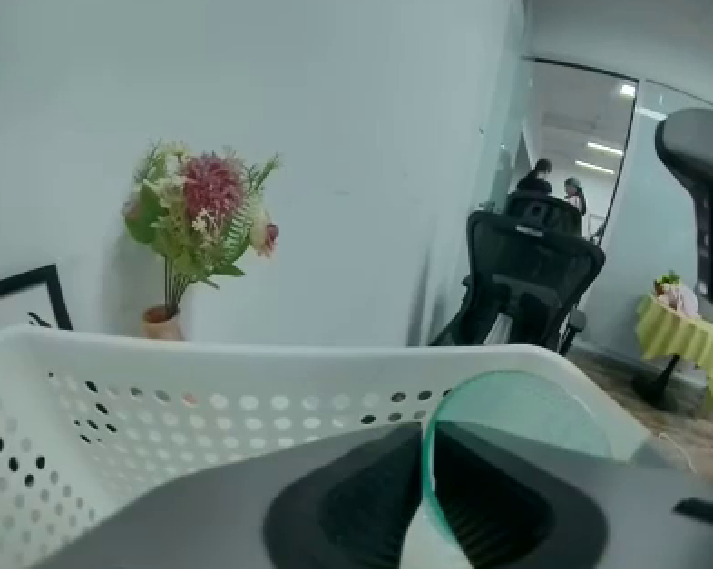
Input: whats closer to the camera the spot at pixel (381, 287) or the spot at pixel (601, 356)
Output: the spot at pixel (381, 287)
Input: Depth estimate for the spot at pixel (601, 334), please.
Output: 159.5 cm
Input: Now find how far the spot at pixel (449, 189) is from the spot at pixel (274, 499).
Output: 105.8 cm
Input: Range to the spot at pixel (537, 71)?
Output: 160.8 cm
